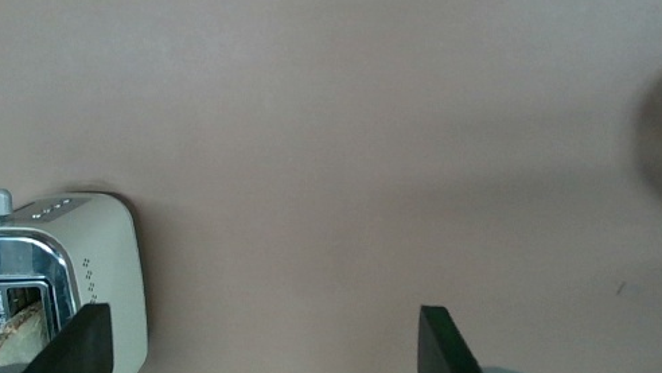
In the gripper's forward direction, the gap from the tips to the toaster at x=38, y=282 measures 32 cm.
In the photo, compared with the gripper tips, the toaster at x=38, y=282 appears higher.
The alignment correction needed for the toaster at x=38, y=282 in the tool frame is 24 cm left and 10 cm down.
